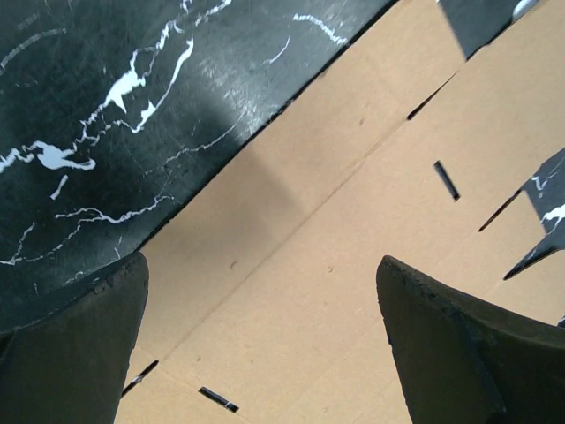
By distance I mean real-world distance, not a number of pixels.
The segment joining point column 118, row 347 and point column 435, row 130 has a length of 0.179m.
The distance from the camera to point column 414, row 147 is 0.202m.
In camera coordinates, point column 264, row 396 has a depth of 0.224m.
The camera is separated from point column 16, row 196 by 0.147m.
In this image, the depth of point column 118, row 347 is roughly 0.116m.
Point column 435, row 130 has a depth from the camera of 0.203m.
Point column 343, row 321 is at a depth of 0.225m.
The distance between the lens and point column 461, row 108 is 0.204m.
